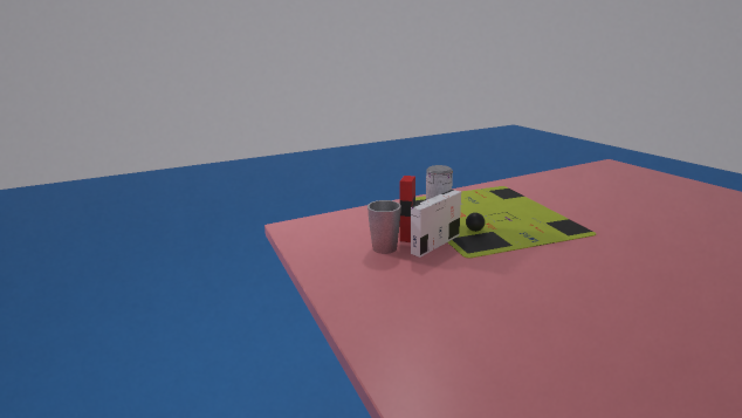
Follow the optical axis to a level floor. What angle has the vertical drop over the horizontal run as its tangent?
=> 22 degrees.
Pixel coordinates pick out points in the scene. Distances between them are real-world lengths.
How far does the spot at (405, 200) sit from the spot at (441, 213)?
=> 0.074 metres.
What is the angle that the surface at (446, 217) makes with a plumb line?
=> 0 degrees.
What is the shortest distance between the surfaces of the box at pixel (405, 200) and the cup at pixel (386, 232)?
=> 0.011 metres.
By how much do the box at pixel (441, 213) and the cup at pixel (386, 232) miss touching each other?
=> 0.025 metres.
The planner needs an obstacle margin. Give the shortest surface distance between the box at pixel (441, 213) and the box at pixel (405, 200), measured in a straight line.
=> 0.032 metres.
